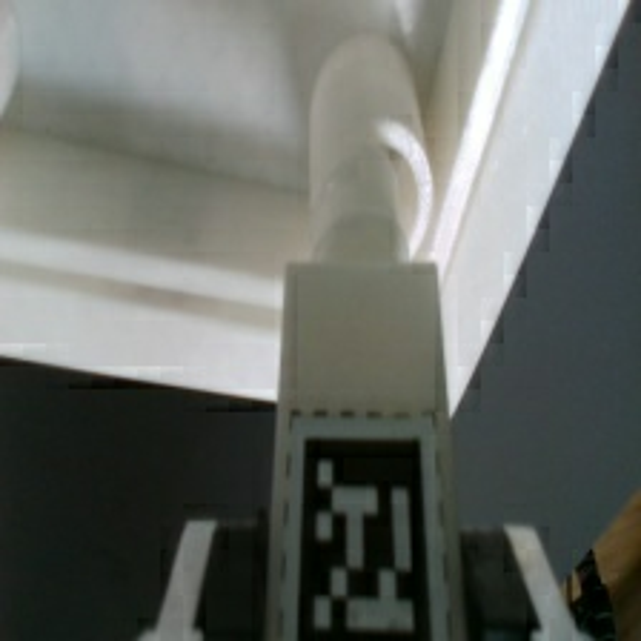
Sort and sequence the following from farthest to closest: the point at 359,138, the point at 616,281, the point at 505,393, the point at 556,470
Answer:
the point at 556,470 > the point at 505,393 > the point at 616,281 > the point at 359,138

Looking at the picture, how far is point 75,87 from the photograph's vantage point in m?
0.133

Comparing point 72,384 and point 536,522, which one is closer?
point 72,384

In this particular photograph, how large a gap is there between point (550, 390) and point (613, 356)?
2.6 cm

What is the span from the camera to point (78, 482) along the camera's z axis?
217 mm

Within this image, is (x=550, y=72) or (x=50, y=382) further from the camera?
(x=50, y=382)

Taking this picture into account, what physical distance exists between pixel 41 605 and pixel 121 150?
0.678 ft

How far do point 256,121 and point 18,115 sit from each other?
0.070 m

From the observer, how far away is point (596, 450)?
0.227m

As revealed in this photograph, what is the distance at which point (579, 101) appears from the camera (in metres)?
0.111

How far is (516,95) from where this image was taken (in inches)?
4.35

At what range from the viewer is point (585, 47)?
0.105 m

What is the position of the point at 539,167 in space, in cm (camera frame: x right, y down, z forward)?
(5.6, -2.2, 11.9)

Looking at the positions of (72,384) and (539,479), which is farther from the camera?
(539,479)

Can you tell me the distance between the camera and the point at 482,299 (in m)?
0.138

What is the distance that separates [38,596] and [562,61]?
0.983 feet

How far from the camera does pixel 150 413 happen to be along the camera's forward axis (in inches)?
7.80

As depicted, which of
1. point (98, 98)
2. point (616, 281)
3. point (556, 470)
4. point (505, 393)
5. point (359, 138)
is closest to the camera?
point (359, 138)

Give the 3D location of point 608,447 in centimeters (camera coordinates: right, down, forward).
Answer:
(14.2, 3.7, 22.7)

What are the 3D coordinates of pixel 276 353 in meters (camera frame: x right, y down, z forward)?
(-0.015, 0.007, 0.142)

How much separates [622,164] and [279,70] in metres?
0.119

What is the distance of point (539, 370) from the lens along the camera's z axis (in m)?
0.200
